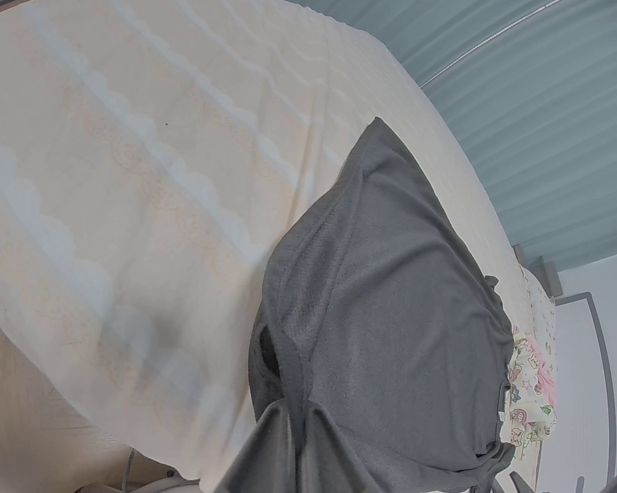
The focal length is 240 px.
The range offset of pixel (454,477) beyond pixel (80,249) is 93 mm.
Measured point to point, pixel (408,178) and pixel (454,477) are 377 mm apart.
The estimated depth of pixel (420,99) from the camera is 850 mm.
